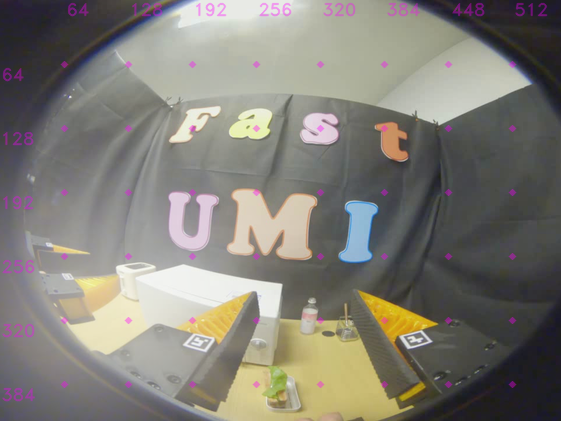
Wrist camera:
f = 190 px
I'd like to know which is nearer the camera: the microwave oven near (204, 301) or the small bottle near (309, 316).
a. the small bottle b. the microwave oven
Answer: b
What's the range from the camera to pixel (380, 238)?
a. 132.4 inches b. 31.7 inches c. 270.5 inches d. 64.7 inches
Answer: b
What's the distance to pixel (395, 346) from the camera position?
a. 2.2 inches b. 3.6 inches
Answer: a
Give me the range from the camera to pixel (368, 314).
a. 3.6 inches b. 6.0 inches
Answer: a
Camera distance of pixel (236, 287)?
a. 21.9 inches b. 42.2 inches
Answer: a
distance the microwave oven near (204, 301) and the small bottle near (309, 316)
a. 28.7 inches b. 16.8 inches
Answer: b
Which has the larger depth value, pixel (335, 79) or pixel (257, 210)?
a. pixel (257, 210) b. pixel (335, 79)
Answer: b
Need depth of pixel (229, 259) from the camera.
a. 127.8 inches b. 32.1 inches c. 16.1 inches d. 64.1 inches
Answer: b
